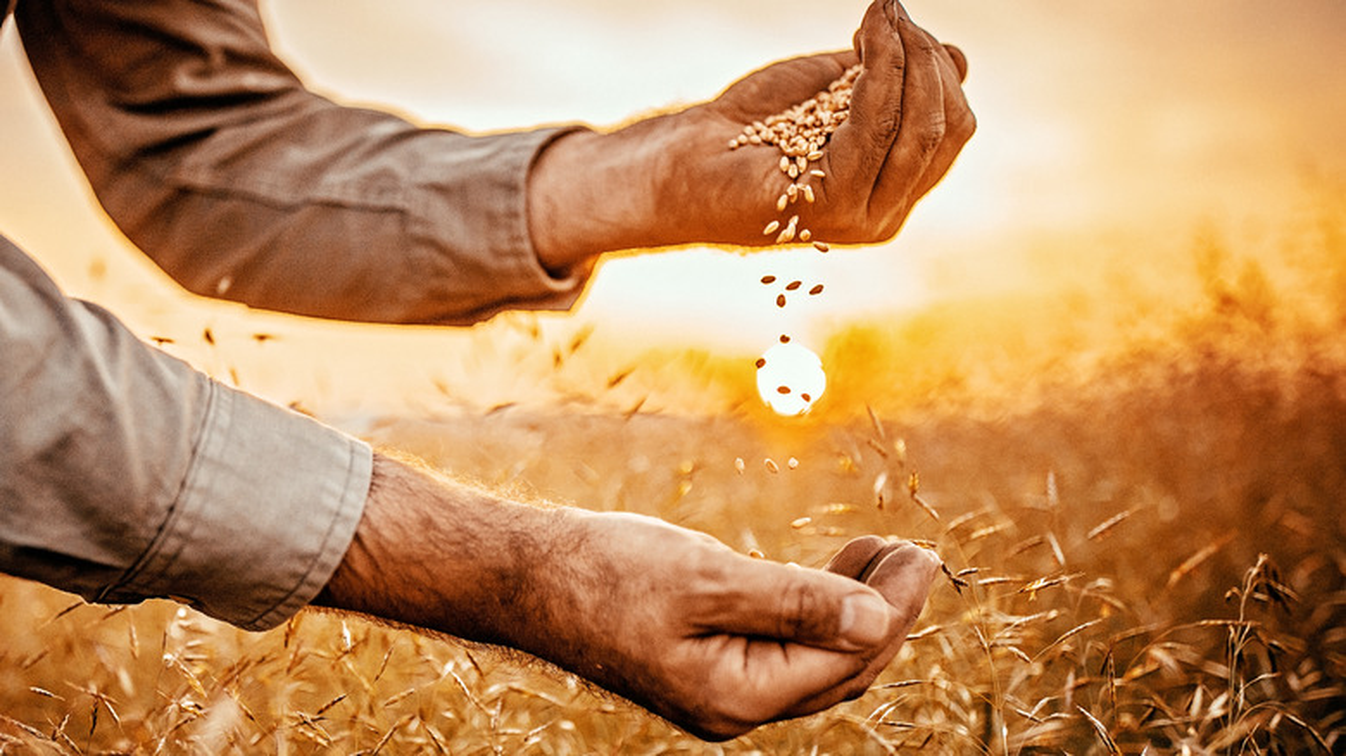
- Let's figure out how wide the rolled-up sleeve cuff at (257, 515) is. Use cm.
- ~9.3 cm.
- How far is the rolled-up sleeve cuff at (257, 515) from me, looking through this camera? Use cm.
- ~56.9 cm.
